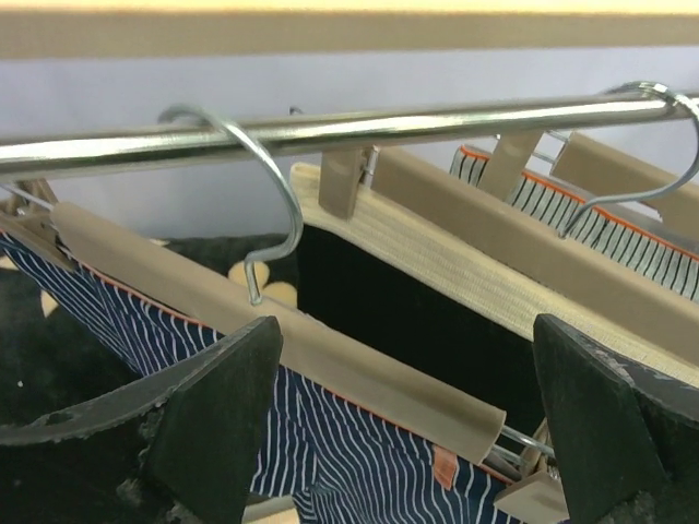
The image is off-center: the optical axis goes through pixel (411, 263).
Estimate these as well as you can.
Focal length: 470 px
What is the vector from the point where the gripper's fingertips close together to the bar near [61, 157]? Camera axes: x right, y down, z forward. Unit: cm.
(-7.5, -4.2, -4.6)
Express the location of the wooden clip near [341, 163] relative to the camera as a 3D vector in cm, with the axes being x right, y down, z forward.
(-3.0, -4.4, 20.4)
